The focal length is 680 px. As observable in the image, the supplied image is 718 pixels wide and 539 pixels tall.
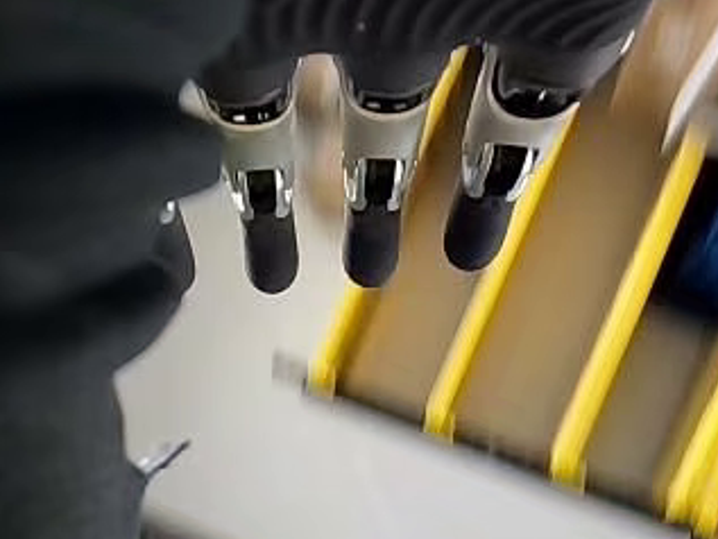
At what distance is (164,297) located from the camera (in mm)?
70

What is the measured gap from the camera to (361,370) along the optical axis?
2001mm

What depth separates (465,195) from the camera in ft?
0.532

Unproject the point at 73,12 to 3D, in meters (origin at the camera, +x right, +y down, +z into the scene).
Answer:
(-0.021, -0.019, 0.053)

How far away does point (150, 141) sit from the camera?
0.204ft

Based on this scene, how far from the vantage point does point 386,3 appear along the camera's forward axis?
0.082 metres

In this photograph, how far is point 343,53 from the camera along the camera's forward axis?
8.8cm

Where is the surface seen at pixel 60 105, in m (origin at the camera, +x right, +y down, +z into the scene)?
(-0.023, -0.013, 0.055)

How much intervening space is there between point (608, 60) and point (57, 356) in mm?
81

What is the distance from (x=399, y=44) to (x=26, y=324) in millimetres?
54

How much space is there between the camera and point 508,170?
150 millimetres

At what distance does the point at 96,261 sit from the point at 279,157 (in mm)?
93

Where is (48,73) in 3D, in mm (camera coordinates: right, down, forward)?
(-24, -15, 54)

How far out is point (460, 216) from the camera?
0.556 feet

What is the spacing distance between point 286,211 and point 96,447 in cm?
9.7

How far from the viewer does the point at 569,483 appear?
1.859 meters
